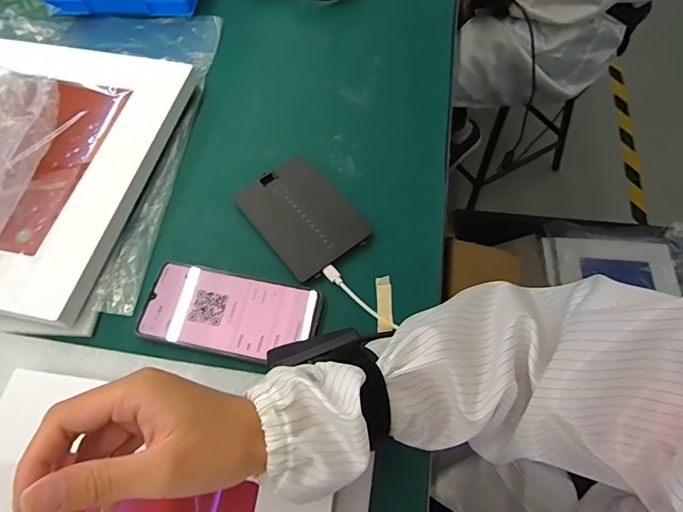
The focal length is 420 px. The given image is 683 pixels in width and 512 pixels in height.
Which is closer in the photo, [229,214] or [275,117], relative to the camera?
[229,214]

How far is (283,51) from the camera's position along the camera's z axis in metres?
0.525

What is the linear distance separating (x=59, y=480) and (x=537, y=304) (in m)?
0.317

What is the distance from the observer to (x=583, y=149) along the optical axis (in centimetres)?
137.3

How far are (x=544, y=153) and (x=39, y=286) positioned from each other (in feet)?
4.483

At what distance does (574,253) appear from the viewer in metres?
0.977

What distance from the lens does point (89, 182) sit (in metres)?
0.400

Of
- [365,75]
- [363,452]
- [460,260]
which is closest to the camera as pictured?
[363,452]

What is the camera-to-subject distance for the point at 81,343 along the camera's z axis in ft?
1.149

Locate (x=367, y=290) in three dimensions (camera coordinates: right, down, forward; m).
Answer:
(0.023, 0.031, 0.377)

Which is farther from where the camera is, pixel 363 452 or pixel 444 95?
pixel 444 95

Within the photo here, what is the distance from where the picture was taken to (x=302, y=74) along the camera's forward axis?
1.656 ft

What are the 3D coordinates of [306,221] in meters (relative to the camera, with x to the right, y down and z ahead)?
(-0.033, -0.033, 0.399)

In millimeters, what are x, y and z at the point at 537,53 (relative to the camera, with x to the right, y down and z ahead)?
(377, -390, 819)

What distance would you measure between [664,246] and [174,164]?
1.048 meters

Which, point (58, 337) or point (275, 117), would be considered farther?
point (275, 117)

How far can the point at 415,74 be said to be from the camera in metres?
0.490

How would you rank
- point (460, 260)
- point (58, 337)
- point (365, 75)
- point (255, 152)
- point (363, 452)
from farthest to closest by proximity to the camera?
point (460, 260), point (365, 75), point (255, 152), point (58, 337), point (363, 452)

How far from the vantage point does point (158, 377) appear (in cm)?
21.9

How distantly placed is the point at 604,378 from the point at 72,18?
0.690 m

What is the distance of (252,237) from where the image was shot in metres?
0.399

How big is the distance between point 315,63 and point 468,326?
0.377 m

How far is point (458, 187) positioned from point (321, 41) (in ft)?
2.596
